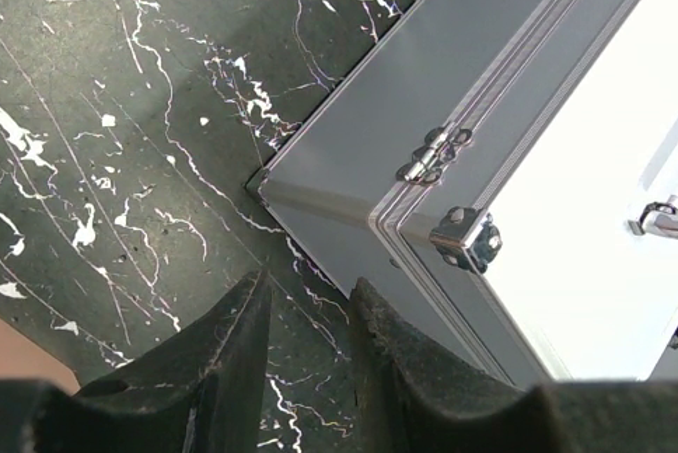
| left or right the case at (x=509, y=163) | Right |
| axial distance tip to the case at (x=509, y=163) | 0.059m |
